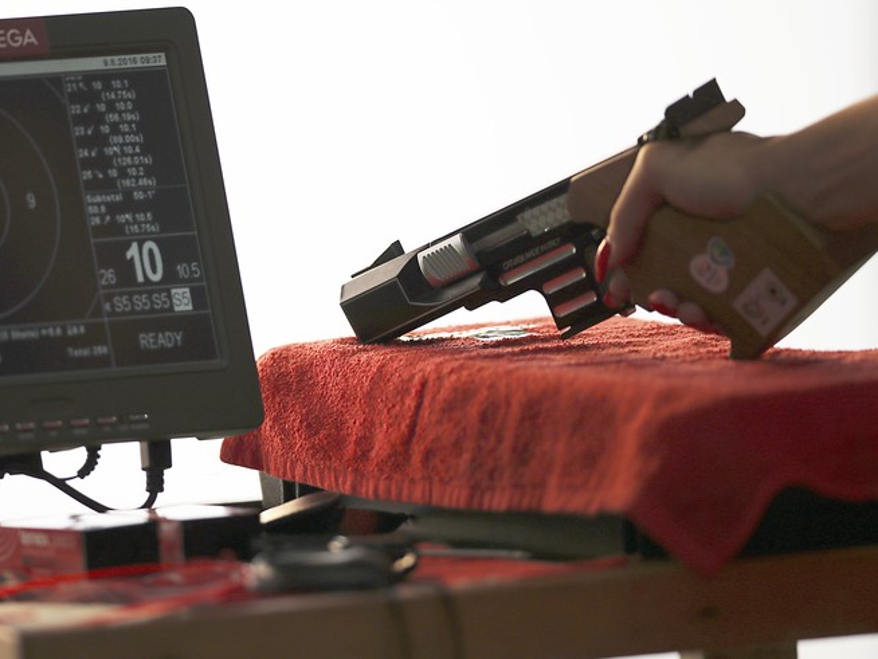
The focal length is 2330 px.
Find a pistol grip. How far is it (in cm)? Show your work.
Position in the image: (747, 267)
Edge pixels: (623, 267), (857, 267)
Apparent size = 857 − 623 = 234 px
True size ≈ 14.4 cm
Distance = focal length × true size / apparent size = 2330 × 14.4 / 234 = 143.4 cm
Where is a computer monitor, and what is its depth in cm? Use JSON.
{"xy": [4, 238], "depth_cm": 147.9}
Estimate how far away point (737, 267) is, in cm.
143.2
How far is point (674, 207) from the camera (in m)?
1.445
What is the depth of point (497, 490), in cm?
138.9
